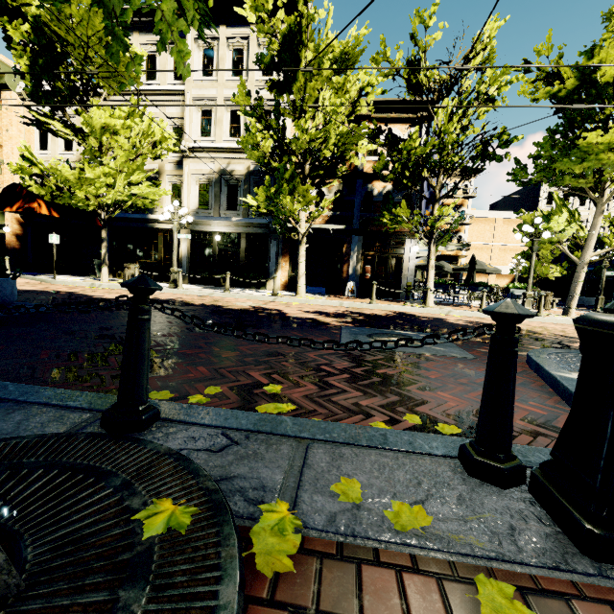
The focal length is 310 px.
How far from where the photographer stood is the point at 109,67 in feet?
37.1

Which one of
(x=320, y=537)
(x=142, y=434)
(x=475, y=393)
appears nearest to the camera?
(x=320, y=537)

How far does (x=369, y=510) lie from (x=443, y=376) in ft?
9.01

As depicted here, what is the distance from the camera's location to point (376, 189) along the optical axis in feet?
51.8

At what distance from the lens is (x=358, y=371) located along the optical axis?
3.59m

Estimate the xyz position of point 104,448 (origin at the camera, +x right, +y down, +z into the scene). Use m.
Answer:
(-1.01, 0.71, 1.54)

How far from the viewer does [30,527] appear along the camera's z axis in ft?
3.48

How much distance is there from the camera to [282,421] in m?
1.94

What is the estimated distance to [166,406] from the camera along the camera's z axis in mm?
2041

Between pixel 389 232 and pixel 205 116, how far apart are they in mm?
11477

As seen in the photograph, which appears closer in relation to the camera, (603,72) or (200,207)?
(603,72)

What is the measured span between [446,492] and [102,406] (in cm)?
205

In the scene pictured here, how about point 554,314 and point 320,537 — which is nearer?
point 320,537

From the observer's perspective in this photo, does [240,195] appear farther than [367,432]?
Yes

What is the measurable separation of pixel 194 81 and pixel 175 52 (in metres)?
17.3

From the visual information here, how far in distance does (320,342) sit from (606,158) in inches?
540

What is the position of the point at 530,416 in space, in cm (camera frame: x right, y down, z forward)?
(192, 95, 265)

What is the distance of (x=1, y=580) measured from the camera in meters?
0.84

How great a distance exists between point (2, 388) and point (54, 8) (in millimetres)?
13828

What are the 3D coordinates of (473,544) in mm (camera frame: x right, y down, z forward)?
(610, 870, 1125)

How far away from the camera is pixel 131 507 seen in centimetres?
118

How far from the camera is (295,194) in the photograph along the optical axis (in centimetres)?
1171

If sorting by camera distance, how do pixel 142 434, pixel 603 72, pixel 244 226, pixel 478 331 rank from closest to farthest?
pixel 142 434
pixel 478 331
pixel 603 72
pixel 244 226
